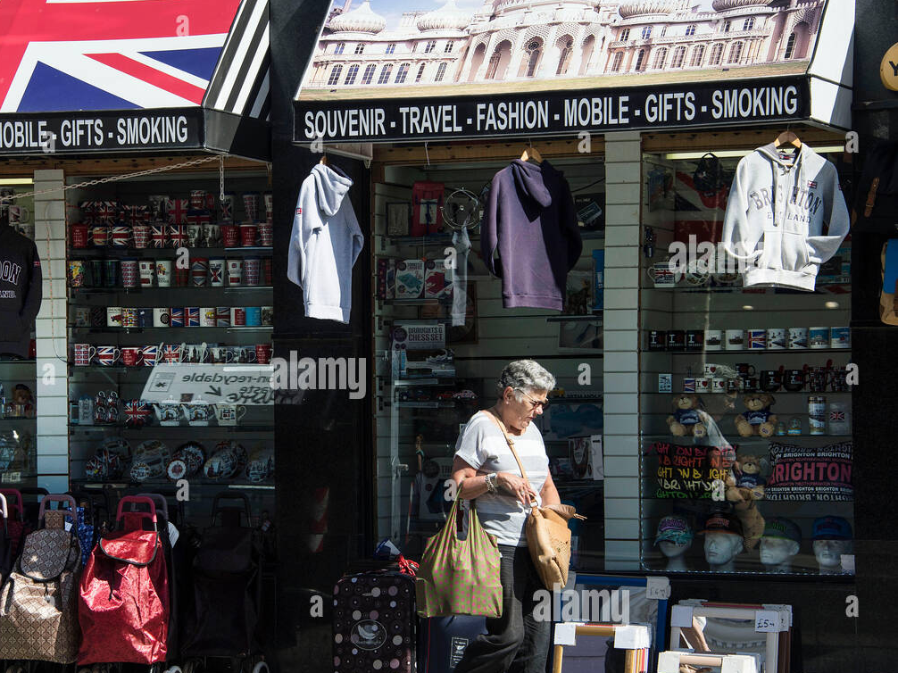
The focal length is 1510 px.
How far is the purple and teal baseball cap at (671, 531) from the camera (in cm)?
915.6
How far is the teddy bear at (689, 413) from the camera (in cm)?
921.9
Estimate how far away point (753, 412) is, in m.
9.06
